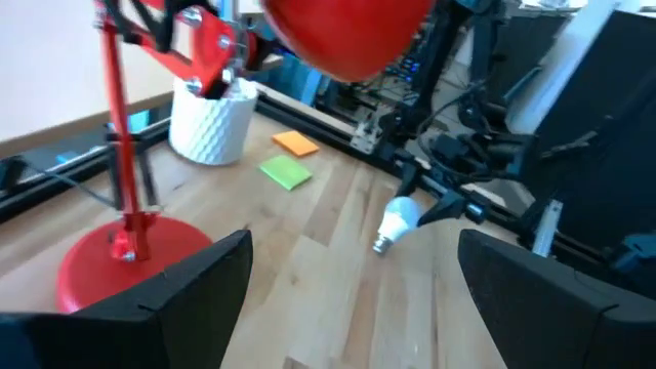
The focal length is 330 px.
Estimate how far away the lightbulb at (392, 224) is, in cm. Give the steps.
True span ≈ 4.3 cm
Edge pixels: (381, 221), (408, 230)
Span in the image = √((408 − 381)² + (230 − 221)²) = 28 px
Depth = focal length × true span / span in the image = 330 × 4.3 / 28 = 50.7 cm
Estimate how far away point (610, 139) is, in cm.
63.9
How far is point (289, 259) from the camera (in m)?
0.437
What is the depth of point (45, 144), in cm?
48.4
